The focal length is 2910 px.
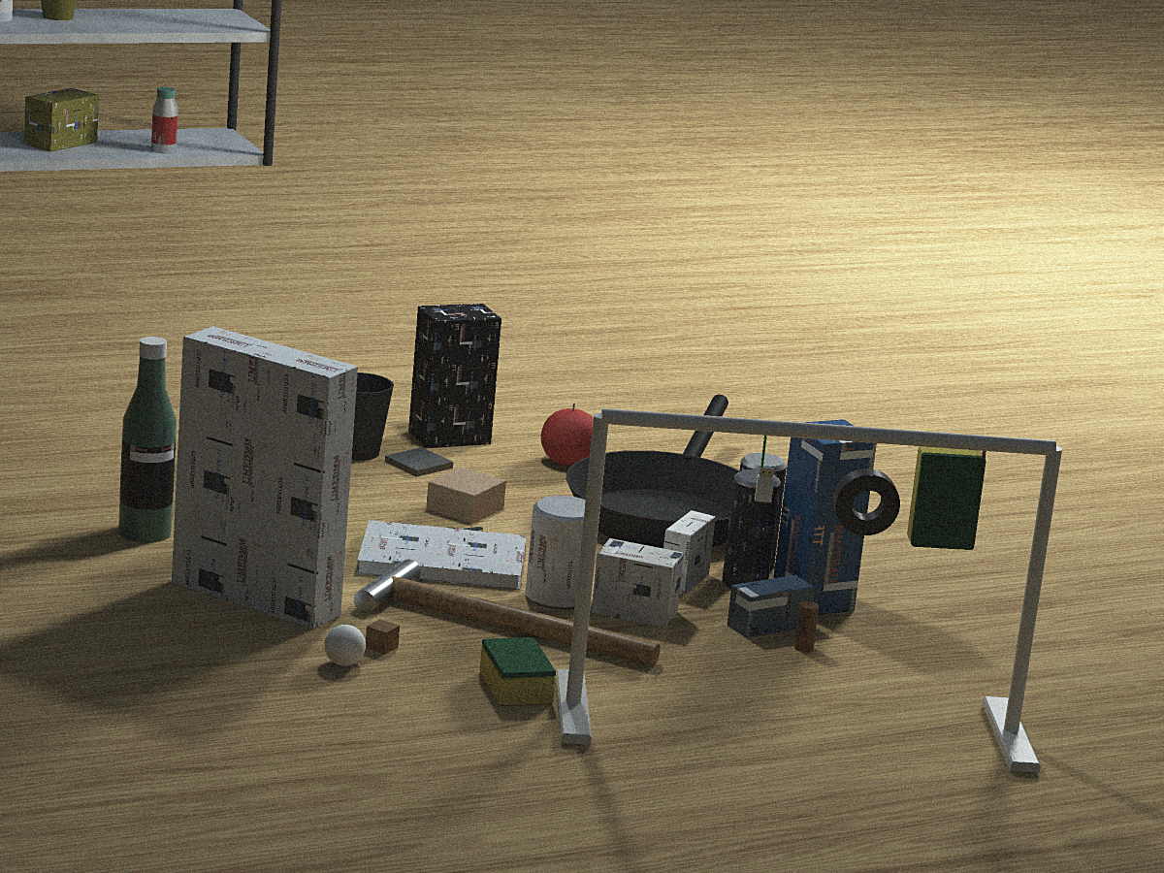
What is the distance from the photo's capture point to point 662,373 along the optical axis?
4.053 metres

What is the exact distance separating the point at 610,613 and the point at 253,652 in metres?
0.414

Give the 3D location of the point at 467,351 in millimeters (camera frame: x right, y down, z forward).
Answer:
(-144, -107, 3652)

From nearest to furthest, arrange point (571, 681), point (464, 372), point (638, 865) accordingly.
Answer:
point (638, 865) < point (571, 681) < point (464, 372)

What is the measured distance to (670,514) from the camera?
3.522m

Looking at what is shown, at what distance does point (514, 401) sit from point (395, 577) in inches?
28.48

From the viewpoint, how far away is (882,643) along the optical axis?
3214 millimetres

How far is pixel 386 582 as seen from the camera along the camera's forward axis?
3.185m

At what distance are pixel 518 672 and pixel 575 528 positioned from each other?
10.79 inches

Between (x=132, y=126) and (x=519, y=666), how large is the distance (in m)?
2.383

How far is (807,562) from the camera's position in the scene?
3247 millimetres

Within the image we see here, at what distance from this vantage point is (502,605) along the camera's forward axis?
315.1 centimetres

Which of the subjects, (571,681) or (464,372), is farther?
(464,372)

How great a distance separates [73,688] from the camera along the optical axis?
2916mm

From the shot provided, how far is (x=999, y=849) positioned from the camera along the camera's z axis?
2.766 metres

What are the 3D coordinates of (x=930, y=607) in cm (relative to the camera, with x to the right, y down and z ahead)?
(39.9, 19.6, 332.6)

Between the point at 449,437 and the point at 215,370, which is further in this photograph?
the point at 449,437
